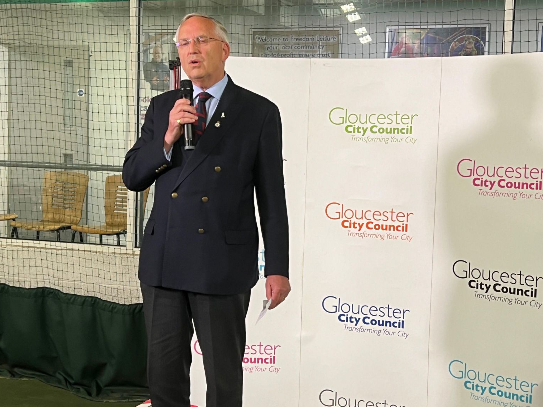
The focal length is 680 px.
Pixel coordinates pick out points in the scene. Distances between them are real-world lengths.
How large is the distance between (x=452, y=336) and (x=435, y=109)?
104 cm

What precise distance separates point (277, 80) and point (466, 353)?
1.54m

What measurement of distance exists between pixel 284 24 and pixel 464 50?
125cm

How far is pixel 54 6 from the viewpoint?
17.2ft

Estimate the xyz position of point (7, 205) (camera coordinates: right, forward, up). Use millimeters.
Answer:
(-2111, 5373, -16)

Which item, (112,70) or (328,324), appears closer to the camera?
(328,324)

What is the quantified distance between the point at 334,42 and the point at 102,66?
1757 mm

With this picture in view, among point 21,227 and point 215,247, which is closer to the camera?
point 215,247

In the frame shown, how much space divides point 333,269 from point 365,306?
0.23 m

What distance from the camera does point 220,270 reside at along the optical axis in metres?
2.11

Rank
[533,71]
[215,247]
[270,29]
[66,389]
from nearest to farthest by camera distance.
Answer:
[215,247], [533,71], [66,389], [270,29]

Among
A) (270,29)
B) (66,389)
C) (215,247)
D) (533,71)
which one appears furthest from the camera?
(270,29)

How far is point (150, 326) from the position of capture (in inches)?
85.1

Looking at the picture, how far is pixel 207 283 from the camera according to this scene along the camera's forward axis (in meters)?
2.09

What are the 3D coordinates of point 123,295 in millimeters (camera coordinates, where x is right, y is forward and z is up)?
(-974, 4448, -604)

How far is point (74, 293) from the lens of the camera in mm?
4496

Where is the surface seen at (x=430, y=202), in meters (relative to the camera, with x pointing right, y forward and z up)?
(0.73, 3.13, 0.01)

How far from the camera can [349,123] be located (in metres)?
3.23

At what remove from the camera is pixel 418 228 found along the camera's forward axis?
10.4 ft

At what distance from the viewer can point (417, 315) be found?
10.4ft

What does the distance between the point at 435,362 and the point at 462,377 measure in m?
0.13

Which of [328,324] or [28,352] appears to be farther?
[28,352]

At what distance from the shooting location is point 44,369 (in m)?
4.16
